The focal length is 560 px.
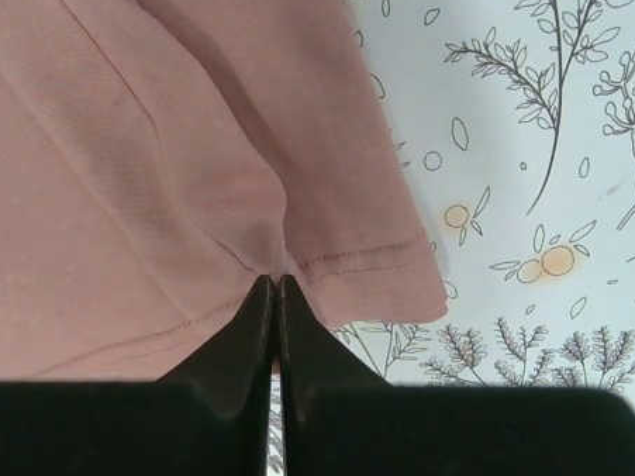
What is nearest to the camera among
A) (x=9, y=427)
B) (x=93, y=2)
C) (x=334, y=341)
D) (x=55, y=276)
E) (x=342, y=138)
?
(x=9, y=427)

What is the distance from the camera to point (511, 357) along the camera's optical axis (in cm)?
22.0

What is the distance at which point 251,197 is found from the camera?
6.21 inches

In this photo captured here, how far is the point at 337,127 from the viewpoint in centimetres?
15.7

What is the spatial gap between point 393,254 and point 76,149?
0.10 m

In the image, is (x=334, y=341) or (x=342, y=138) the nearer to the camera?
(x=334, y=341)

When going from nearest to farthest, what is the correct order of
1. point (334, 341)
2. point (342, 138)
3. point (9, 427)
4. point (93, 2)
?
point (9, 427), point (334, 341), point (93, 2), point (342, 138)

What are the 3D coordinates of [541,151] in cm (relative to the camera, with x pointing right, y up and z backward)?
(6.9, 2.7, -17.4)

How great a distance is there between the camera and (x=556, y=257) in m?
0.20

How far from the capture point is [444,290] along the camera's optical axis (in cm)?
18.5

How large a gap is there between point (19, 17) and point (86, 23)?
0.057 feet

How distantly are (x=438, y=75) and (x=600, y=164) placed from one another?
0.203ft

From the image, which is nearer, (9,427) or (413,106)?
(9,427)

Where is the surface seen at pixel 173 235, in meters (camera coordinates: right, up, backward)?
(-0.045, 0.001, -0.169)

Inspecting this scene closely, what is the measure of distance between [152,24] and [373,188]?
0.08 meters

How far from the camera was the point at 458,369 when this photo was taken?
22.2 centimetres

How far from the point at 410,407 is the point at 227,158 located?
12.9 centimetres

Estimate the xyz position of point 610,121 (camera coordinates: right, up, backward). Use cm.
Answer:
(8.8, 3.5, -17.1)

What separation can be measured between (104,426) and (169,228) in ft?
0.46

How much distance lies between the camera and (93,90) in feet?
0.48

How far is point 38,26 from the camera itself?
137 millimetres

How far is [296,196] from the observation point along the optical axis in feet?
0.56

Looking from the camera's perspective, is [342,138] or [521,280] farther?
[521,280]
